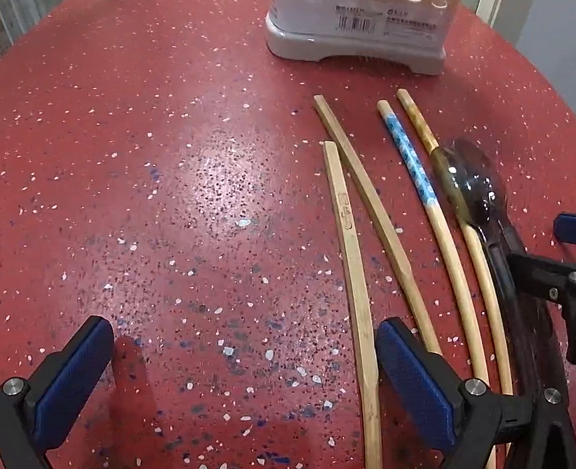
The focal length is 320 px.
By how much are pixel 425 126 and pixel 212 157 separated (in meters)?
0.131

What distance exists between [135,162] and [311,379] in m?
0.140

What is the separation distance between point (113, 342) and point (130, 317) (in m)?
0.014

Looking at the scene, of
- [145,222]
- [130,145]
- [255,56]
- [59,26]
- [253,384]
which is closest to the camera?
[253,384]

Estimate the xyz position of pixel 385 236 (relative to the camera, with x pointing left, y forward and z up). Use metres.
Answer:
(-0.044, 0.139, -0.001)

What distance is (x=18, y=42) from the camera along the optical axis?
279 millimetres

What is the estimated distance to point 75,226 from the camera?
133 mm

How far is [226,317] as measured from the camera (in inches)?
4.70

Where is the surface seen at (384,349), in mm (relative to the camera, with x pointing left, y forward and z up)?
(-36, 107, -42)

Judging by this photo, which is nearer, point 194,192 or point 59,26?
point 194,192

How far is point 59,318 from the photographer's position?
0.109 m

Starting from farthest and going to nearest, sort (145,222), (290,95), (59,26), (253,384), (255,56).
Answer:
(59,26), (255,56), (290,95), (145,222), (253,384)

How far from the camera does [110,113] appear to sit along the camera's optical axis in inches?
7.02

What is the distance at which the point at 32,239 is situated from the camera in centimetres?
12.7

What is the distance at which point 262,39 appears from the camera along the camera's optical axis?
239 millimetres

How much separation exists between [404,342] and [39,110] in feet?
0.939

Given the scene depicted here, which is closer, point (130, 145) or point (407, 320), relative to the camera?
point (407, 320)

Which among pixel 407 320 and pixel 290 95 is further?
pixel 290 95

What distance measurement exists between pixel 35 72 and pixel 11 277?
0.250 meters

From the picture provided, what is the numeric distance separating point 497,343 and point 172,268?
0.151m

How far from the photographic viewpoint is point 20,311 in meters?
0.107

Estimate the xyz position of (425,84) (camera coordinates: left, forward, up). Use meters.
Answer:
(-0.117, 0.221, 0.120)

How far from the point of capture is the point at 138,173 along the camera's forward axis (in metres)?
0.153
